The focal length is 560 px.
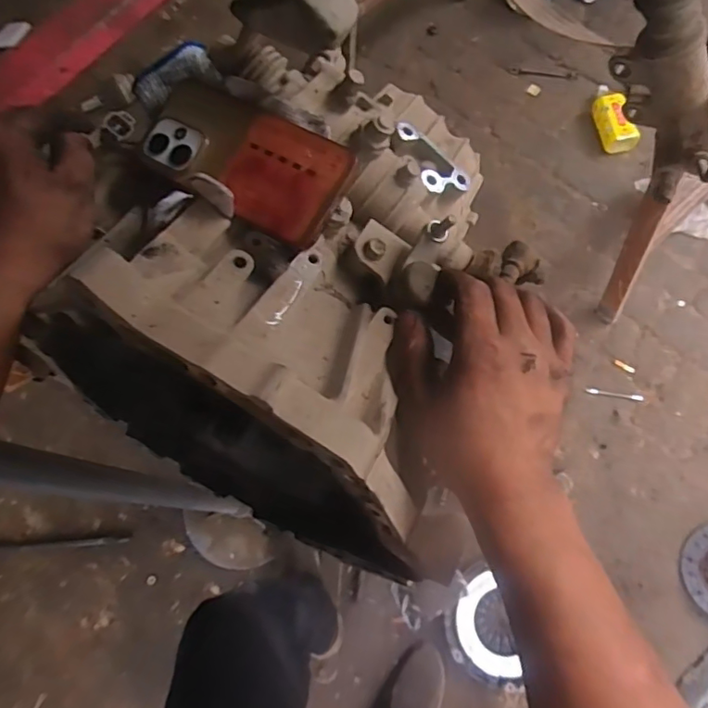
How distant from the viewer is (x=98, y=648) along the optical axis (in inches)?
52.38

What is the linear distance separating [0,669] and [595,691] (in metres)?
1.44

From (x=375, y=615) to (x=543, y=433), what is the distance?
3.659 ft

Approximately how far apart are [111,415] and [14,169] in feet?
0.76

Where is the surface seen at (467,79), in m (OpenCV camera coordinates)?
(0.356, -0.861, 1.669)

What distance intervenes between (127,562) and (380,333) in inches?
48.23

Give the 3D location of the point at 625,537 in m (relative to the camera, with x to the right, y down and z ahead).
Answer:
(0.640, 0.427, 1.296)

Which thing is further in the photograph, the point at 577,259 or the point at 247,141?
the point at 577,259

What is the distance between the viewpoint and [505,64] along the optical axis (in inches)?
67.39

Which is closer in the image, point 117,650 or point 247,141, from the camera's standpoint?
point 247,141

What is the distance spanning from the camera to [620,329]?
4.749ft

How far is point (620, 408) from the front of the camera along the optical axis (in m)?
1.34

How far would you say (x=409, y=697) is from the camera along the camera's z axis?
3.974 feet

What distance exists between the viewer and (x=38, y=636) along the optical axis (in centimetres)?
133.4

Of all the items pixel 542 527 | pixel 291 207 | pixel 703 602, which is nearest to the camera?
pixel 542 527

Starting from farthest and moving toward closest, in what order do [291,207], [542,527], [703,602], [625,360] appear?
[625,360]
[703,602]
[291,207]
[542,527]

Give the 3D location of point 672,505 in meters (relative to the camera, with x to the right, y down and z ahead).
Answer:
(0.764, 0.361, 1.310)

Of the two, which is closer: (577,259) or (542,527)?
(542,527)

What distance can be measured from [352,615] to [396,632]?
0.349 ft

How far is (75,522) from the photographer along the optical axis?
1.40 meters

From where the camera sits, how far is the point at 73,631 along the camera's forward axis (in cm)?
133.3

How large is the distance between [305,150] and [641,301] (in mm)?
1341

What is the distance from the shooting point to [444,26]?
176.1 cm
